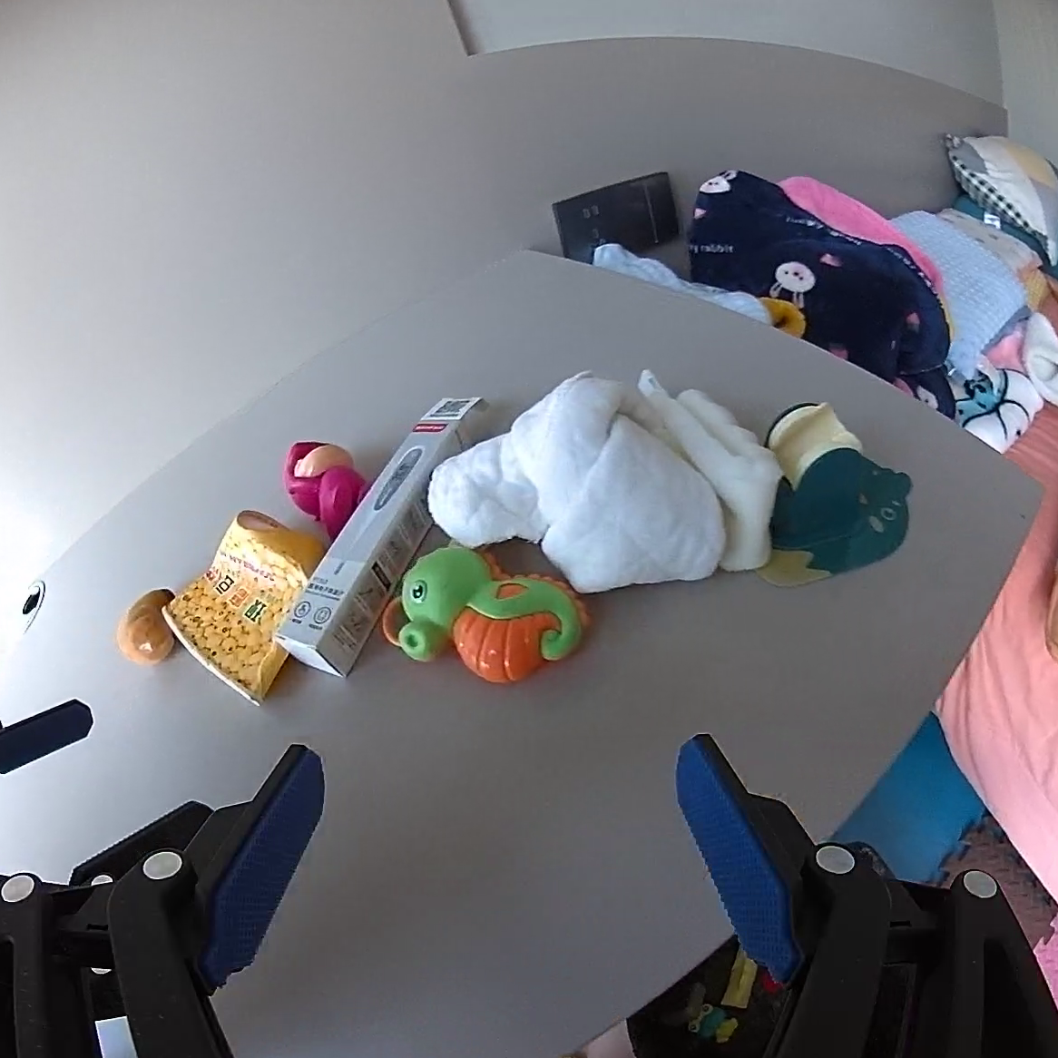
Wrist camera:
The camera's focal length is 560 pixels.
**Is the pink toy at pixel (326, 487) wider than 2 cm across?**
Yes.

**To place the pink toy at pixel (326, 487) at the seahorse toy at pixel (507, 627), which direction across the image would it travel, left or right?**
Right.

